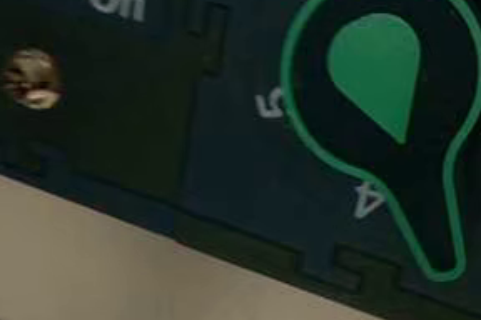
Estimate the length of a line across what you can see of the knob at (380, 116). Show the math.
Real span ≈ 3.8 cm
Edge pixels: (284, 102), (472, 131)
Apparent span = √((472 - 284)² + (131 - 102)²) = 190 px
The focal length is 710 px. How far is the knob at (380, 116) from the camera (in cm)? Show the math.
Distance from the camera = focal length × real span / apparent span = 710 × 3.8 / 190 = 14.2 cm
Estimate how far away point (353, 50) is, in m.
0.14
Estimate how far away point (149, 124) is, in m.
0.19
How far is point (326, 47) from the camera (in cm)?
14.2
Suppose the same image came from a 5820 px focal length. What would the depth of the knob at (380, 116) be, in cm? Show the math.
Distance from the camera = focal length × real span / apparent span = 5820 × 3.8 / 190 = 116.4 cm
